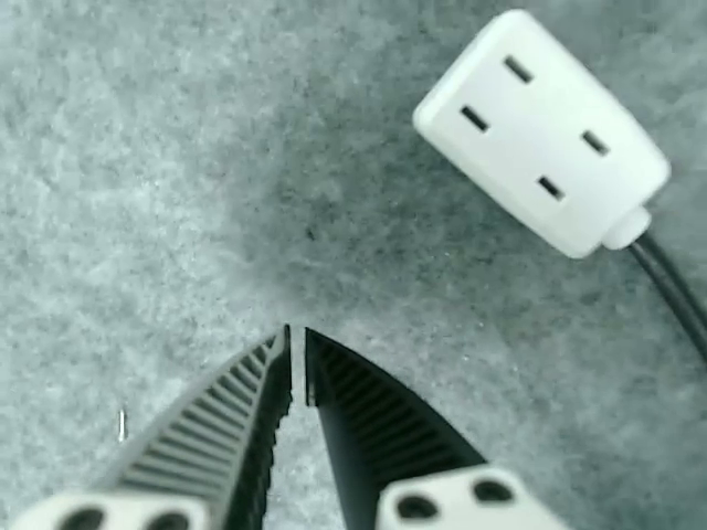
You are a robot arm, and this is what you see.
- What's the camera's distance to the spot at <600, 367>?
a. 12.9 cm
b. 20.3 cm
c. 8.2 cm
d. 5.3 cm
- a
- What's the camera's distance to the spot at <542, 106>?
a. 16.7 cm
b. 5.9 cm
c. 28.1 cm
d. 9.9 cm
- d
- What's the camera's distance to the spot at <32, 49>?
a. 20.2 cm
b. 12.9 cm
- b
